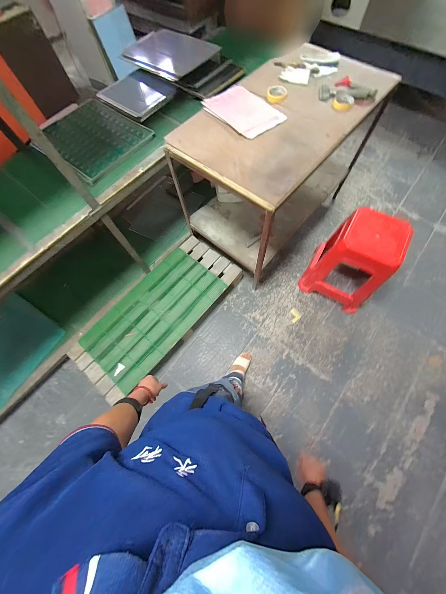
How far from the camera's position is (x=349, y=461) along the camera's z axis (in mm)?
1140

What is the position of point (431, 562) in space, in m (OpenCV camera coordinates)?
(1.015, 1.292, 1.033)

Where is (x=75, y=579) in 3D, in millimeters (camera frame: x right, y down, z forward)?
(-83, 159, 119)

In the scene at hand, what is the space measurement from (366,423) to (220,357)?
3.007 ft

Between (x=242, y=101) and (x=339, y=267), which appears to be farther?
(x=339, y=267)

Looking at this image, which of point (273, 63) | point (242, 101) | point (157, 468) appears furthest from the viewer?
point (273, 63)

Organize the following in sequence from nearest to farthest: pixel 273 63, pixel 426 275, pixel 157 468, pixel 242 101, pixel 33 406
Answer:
pixel 157 468, pixel 242 101, pixel 273 63, pixel 33 406, pixel 426 275

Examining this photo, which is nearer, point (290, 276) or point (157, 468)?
point (157, 468)

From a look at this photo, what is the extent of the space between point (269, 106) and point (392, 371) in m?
1.620

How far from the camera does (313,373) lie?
51.58 inches

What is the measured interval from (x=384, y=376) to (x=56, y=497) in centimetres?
161.6

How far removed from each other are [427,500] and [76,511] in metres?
1.733

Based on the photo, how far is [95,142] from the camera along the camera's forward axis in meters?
1.038

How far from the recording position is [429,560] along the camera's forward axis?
1034 mm

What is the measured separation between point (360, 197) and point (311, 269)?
1010 mm

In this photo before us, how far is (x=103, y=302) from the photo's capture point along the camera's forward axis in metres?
1.432

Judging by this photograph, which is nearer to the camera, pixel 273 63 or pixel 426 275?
pixel 273 63

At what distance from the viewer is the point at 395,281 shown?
1.533m

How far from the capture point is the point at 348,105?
1.029m

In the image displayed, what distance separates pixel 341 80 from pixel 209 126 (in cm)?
73.7

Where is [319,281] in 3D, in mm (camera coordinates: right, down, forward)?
(620, -97, 1363)

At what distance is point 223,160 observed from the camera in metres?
0.907

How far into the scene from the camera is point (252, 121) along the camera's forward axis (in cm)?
99.3
